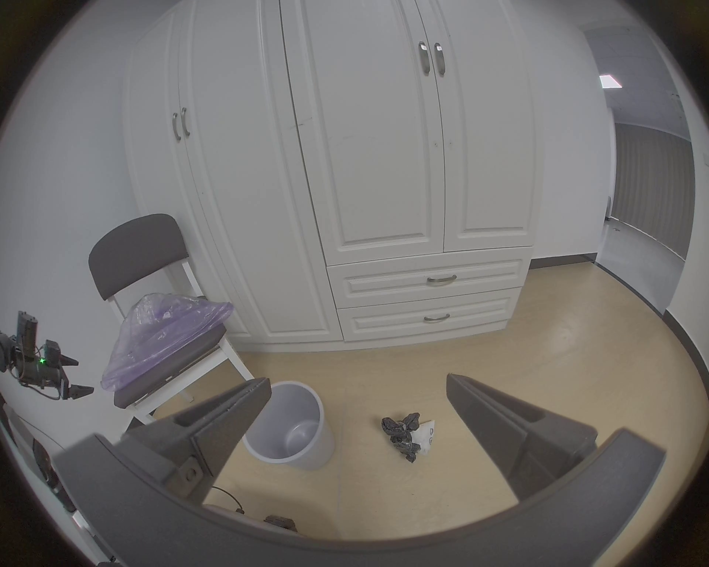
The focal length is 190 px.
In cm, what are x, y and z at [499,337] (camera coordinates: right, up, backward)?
(69.9, -25.6, -77.4)

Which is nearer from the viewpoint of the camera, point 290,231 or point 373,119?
point 373,119

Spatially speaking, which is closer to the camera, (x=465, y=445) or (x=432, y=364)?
(x=465, y=445)

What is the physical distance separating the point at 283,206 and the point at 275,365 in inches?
28.22

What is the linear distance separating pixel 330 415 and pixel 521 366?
31.63 inches

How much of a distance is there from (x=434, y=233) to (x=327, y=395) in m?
0.709

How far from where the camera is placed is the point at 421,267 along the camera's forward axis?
63.5 cm

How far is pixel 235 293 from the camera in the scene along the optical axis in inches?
28.27

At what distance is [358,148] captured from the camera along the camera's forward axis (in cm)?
45.7

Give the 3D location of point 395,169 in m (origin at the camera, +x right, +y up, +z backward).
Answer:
(0.114, 0.321, -0.483)

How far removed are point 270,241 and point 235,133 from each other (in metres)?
0.365

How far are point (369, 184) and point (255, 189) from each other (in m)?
0.345

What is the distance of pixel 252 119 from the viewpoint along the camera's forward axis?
1.320 ft

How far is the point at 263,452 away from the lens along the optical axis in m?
0.370

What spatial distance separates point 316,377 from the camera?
766 millimetres

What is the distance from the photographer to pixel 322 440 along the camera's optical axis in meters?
0.392

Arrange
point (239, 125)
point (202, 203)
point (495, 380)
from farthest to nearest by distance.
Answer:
1. point (495, 380)
2. point (202, 203)
3. point (239, 125)

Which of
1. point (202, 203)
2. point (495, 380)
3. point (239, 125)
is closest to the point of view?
point (239, 125)

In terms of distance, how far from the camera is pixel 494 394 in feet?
0.198

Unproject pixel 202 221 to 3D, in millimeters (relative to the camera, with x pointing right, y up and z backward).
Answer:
(-546, 225, -558)

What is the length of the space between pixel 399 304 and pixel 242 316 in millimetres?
682

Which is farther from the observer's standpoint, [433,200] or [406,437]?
[433,200]

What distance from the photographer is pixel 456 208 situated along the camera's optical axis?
0.531 metres
